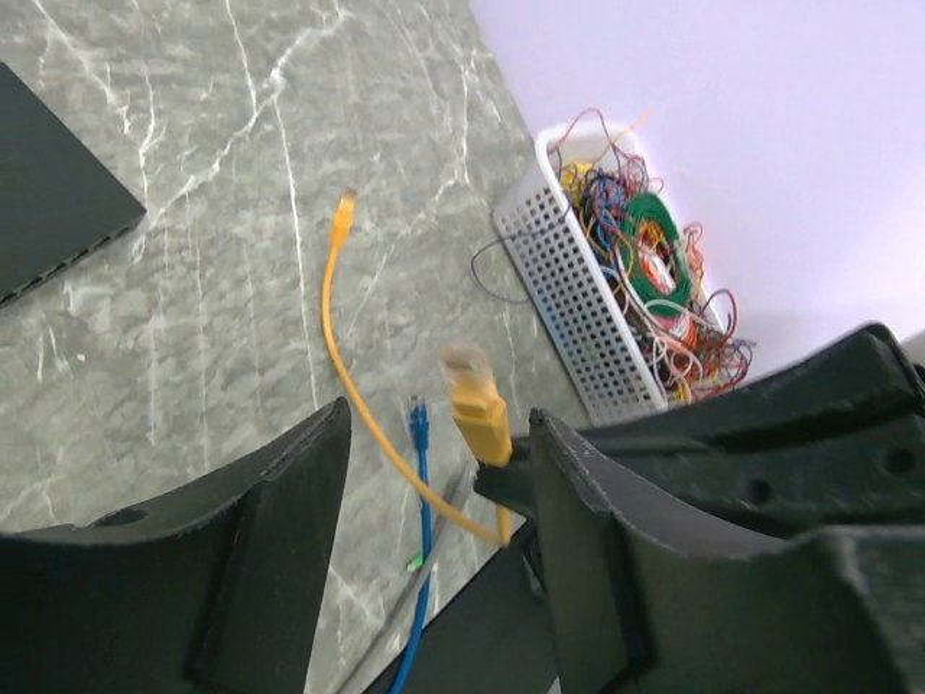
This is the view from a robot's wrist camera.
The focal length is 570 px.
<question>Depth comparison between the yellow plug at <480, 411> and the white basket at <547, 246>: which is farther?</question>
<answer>the white basket</answer>
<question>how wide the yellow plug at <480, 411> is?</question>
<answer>14 mm</answer>
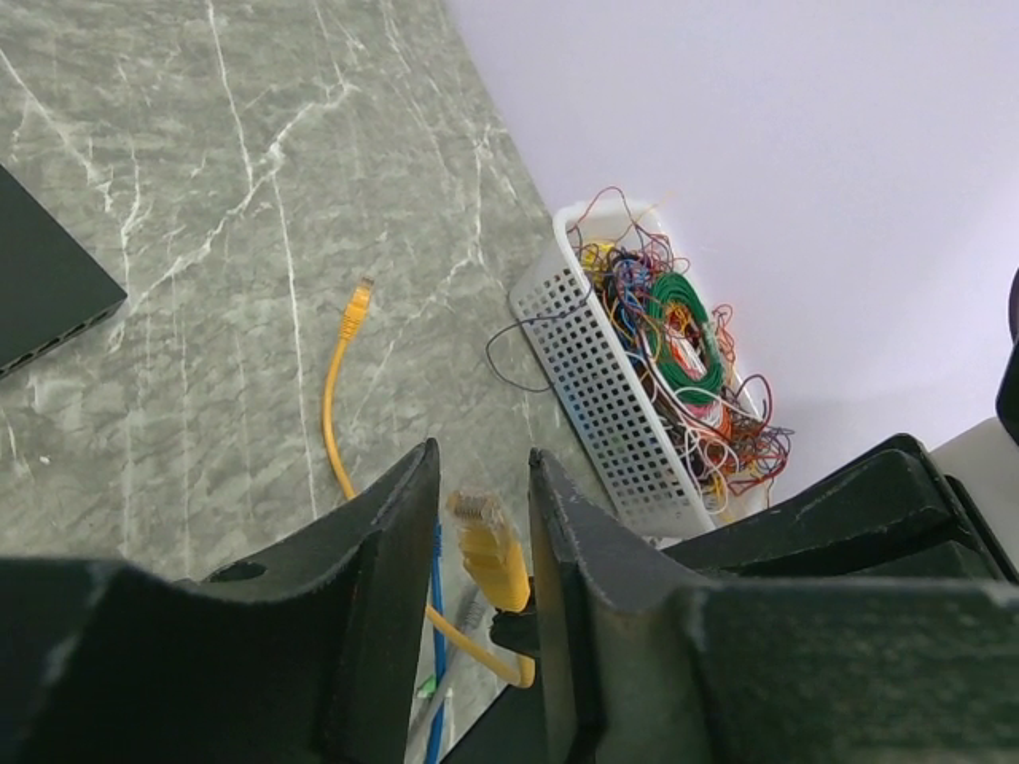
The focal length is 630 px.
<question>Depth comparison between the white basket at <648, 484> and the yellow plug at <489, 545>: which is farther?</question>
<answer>the white basket</answer>
